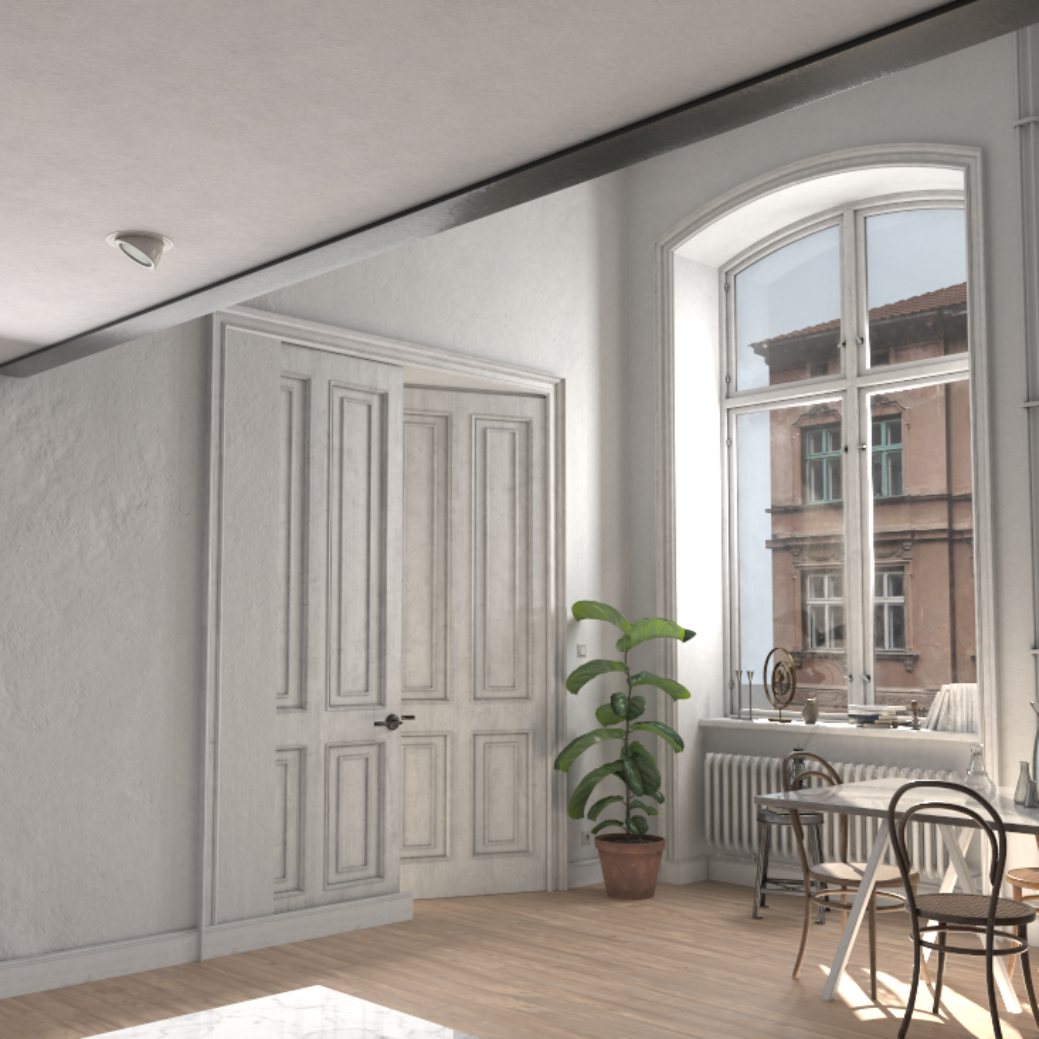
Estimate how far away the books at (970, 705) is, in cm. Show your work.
Opposite edges: (969, 682), (969, 733)
Physical size ≈ 25.7 cm
Size in the image = 733 − 682 = 51 px
Focal length ≈ 1260 px
Depth = focal length × physical size / size in the image = 1260 × 25.7 / 51 = 634.9 cm
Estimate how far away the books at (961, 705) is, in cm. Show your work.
Opposite edges: (962, 683), (962, 733)
Physical size ≈ 25.6 cm
Size in the image = 733 − 683 = 50 px
Depth = focal length × physical size / size in the image = 1260 × 25.6 / 50 = 645.1 cm
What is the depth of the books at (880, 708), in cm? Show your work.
Opposite edges: (847, 709), (906, 709)
Physical size ≈ 32.0 cm
Size in the image = 906 − 847 = 59 px
Depth = focal length × physical size / size in the image = 1260 × 32.0 / 59 = 683.4 cm
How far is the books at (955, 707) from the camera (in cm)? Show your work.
Opposite edges: (956, 684), (954, 731)
Physical size ≈ 24.5 cm
Size in the image = √((956 − 954)² + (731 − 684)²) = 47 px
Depth = focal length × physical size / size in the image = 1260 × 24.5 / 47 = 656.8 cm
